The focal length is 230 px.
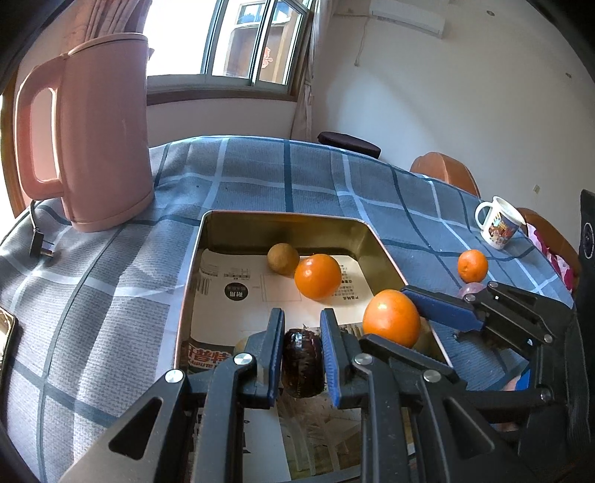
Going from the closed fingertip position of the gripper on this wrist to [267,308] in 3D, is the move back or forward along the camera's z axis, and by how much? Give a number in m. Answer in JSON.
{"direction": "forward", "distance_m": 0.041}

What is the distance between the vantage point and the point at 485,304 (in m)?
0.100

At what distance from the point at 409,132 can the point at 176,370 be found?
2651 mm

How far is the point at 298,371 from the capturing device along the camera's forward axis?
100mm

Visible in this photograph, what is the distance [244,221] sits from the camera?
19.2 cm

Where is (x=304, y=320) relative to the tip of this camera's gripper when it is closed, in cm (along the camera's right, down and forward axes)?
(0.4, 1.4, 3.8)

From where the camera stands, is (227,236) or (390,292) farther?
(227,236)

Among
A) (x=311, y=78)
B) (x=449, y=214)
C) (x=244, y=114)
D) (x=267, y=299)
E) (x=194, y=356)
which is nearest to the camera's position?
(x=194, y=356)

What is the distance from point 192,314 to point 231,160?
260mm

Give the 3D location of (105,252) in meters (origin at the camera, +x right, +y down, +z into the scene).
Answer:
(-0.193, -0.003, 0.166)

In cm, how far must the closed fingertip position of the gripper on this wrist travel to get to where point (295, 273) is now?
5.2

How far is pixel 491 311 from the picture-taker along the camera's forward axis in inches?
3.79

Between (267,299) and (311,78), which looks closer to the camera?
(267,299)

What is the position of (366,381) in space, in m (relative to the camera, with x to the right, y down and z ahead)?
(0.023, 0.044, 0.069)

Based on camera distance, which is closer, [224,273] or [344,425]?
[344,425]

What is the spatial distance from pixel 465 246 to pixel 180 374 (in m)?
0.431

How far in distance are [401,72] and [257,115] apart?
5.282 feet

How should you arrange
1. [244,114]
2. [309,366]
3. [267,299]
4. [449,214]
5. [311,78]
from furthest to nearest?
1. [311,78]
2. [244,114]
3. [449,214]
4. [267,299]
5. [309,366]

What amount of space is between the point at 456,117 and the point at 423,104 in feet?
1.276

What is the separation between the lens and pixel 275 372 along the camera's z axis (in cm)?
7.6

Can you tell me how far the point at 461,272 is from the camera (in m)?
0.253

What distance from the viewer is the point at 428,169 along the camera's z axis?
1448 mm

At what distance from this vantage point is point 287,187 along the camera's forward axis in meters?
0.321

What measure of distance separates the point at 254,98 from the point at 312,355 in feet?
6.008

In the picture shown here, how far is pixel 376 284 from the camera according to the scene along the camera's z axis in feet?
0.639

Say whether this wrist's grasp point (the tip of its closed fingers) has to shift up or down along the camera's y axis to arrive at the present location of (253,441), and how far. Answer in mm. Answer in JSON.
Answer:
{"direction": "down", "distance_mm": 68}

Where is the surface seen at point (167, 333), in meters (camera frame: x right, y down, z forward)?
(-0.092, 0.053, 0.133)
